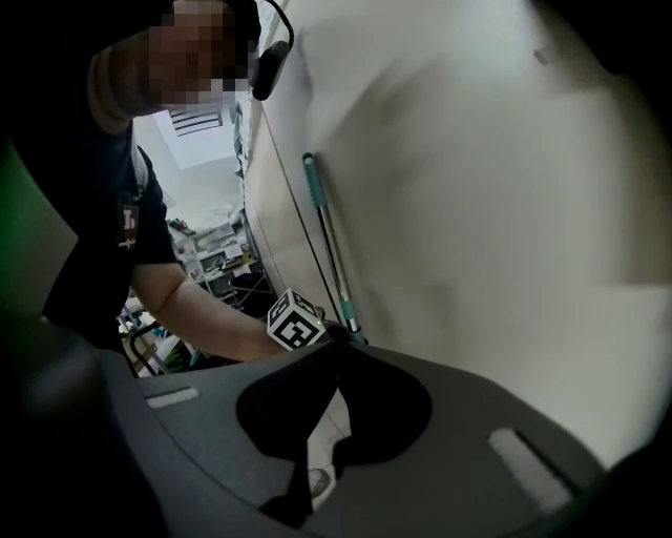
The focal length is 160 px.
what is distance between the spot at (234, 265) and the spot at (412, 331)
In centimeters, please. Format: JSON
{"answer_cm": 308.7}
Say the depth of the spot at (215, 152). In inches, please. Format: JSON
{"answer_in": 62.2}
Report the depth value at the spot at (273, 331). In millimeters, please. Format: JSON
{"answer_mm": 210}
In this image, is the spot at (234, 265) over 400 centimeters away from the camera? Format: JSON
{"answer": false}
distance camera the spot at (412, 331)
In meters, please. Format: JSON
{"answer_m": 0.220}
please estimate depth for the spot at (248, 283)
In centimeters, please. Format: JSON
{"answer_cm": 192.5}
